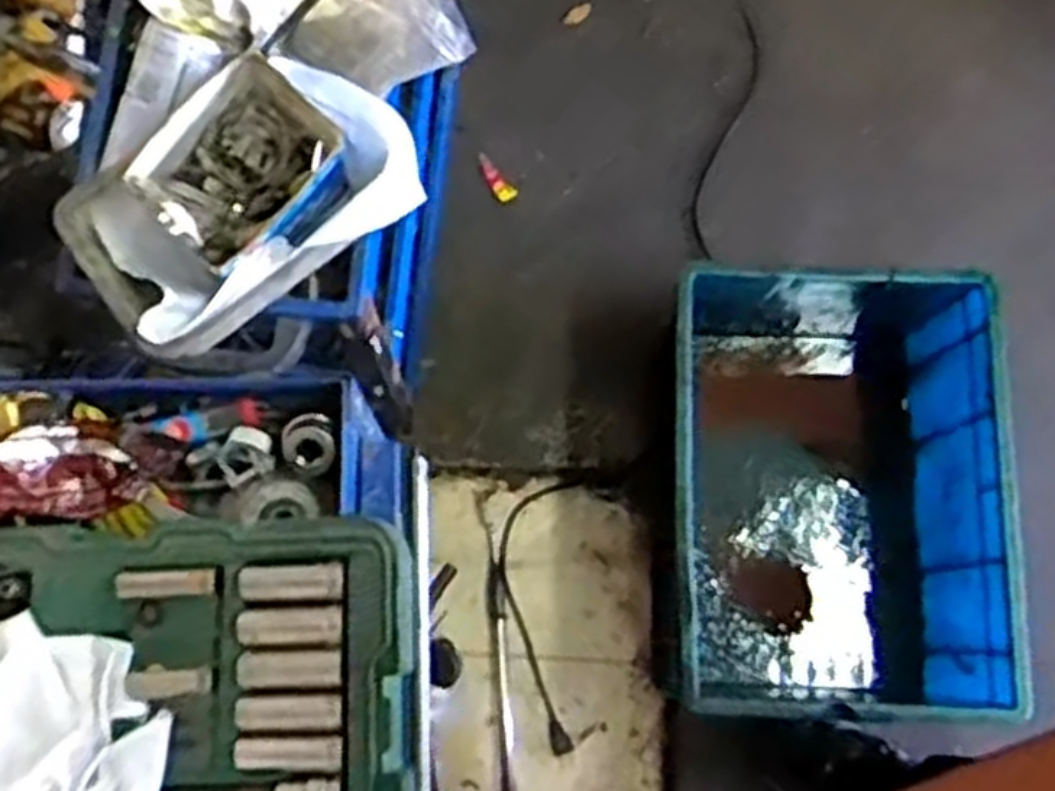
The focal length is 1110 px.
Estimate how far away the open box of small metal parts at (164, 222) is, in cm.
85.4
